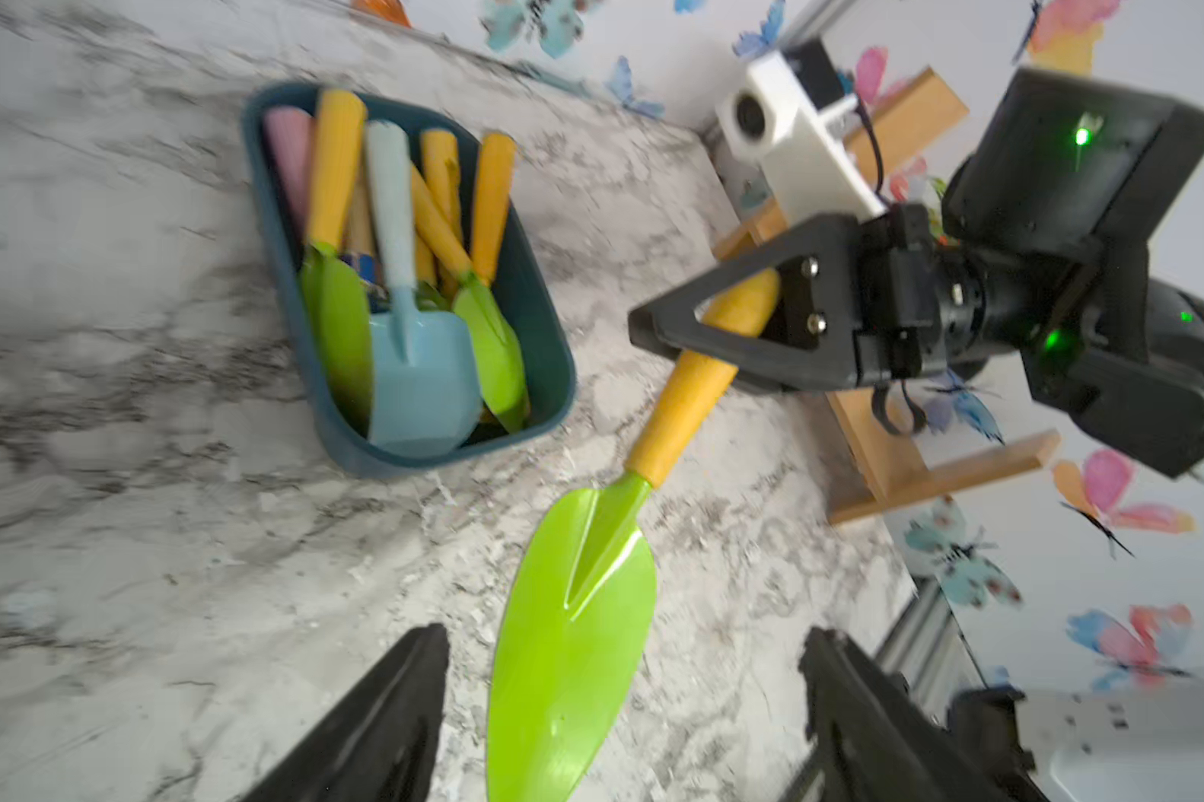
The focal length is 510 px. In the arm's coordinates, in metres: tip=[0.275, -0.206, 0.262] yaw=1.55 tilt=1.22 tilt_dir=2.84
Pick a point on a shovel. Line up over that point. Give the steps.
Shovel: pixel (579, 609)
Spot straight below the gripper: (320, 733)
Error right in the picture ≈ 0.037 m
Error up in the picture ≈ 0.026 m
Picture right, in the arm's axes = (cos(yaw), sin(yaw)) = (cos(1.55), sin(1.55)) = (0.021, 1.000)
Picture up, in the arm's axes = (-sin(yaw), cos(yaw)) = (-1.000, 0.021)
Move = error right · picture right + error up · picture up = 0.037 · (0.021, 1.000) + 0.026 · (-1.000, 0.021) = (-0.025, 0.038) m
Target = tip + move = (0.275, -0.206) + (-0.025, 0.038) = (0.250, -0.168) m
Length of the move = √((-0.025)² + 0.038²) = 0.045 m
Already lined up (within 0.02 m)? 0.045 ≥ 0.02, so no
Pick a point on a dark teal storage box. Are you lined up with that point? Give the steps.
Dark teal storage box: pixel (523, 299)
Spot straight below the gripper: (320, 733)
Error right in the picture ≈ 0.047 m
Error up in the picture ≈ 0.257 m
Picture right, in the arm's axes = (cos(yaw), sin(yaw)) = (cos(1.55), sin(1.55)) = (0.021, 1.000)
Picture up, in the arm's axes = (-sin(yaw), cos(yaw)) = (-1.000, 0.021)
Move = error right · picture right + error up · picture up = 0.047 · (0.021, 1.000) + 0.257 · (-1.000, 0.021) = (-0.256, 0.052) m
Target = tip + move = (0.275, -0.206) + (-0.256, 0.052) = (0.019, -0.154) m
Length of the move = √((-0.256)² + 0.052²) = 0.261 m
Lined up (within 0.02 m)? 0.261 ≥ 0.02, so no
